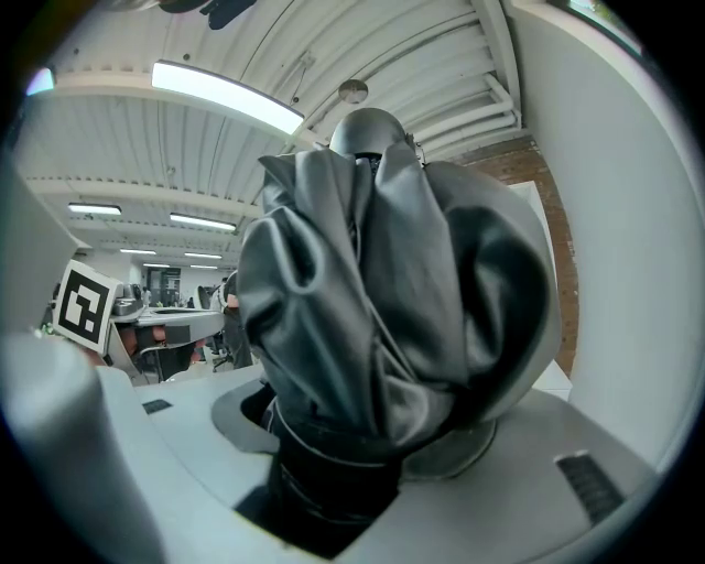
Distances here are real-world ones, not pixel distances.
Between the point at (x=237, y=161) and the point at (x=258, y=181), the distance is 0.5 meters.
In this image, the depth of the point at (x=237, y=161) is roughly 1.6 meters.
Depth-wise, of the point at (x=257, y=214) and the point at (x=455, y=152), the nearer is the point at (x=455, y=152).
